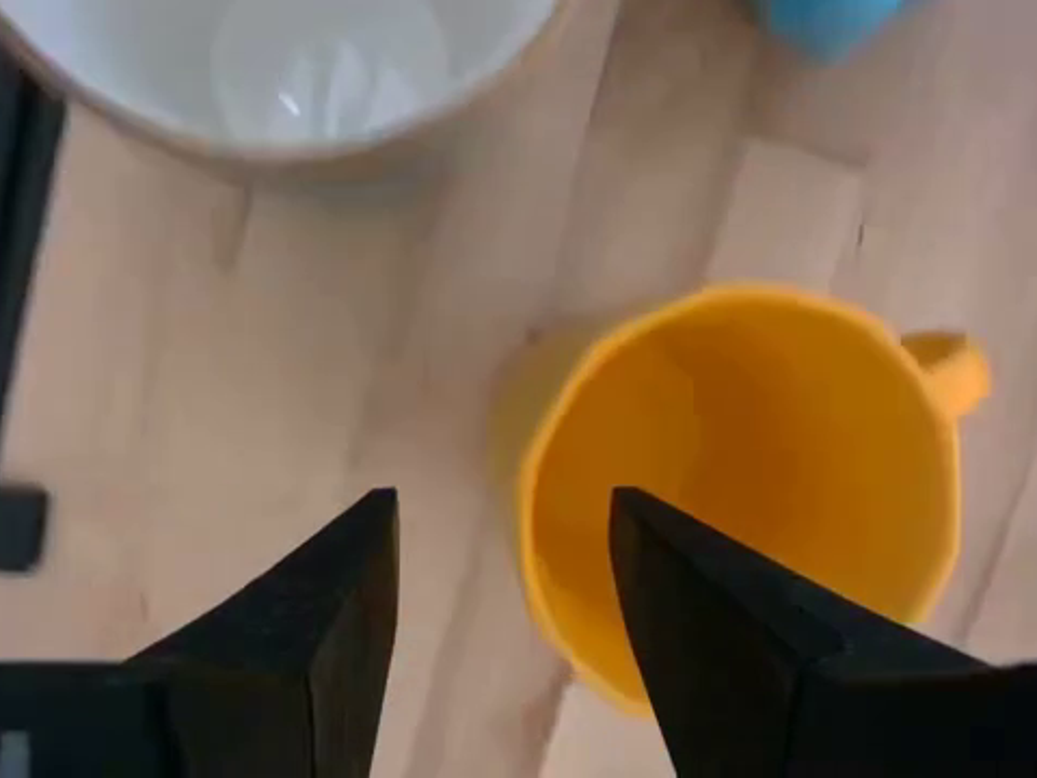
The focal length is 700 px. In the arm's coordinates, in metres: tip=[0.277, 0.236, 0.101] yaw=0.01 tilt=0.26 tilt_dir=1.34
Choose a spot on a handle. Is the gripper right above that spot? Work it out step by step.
Handle: at (953, 359)
Spot straight below the gripper: (456, 414)
Gap right in the image ≈ 0.100 m
Gap up in the image ≈ 0.022 m
Image right, in the arm's axes = (cos(yaw), sin(yaw)) = (cos(0.01), sin(0.01)) = (1.000, 0.010)
Image up, in the arm's axes = (-sin(yaw), cos(yaw)) = (-0.010, 1.000)
Move = gap right × image right + gap up × image up = 0.100 × (1.000, 0.010) + 0.022 × (-0.010, 1.000) = (0.100, 0.023) m
Goal = tip + move = (0.277, 0.236) + (0.100, 0.023) = (0.377, 0.259) m
Distance to move = √(0.100² + 0.023²) = 0.103 m
Lined up (within 0.02 m)? 0.103 ≥ 0.02, so no
